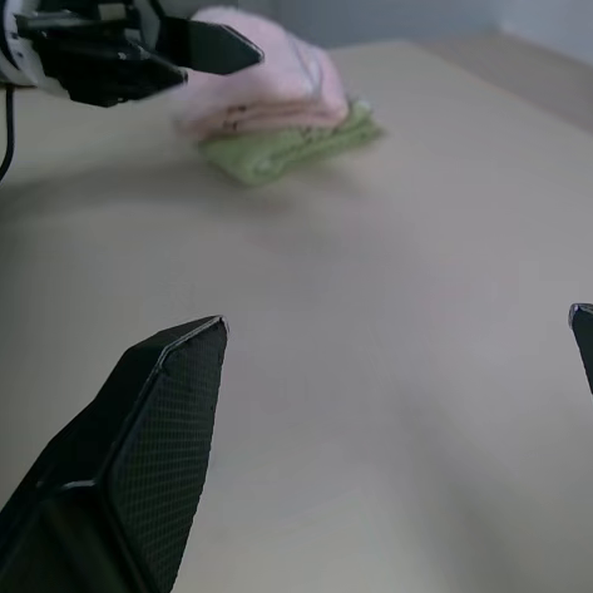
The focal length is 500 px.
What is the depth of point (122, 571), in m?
0.060
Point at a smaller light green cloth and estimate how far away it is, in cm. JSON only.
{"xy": [292, 144], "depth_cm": 44.3}
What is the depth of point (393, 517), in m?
0.221
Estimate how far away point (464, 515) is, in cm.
21.6
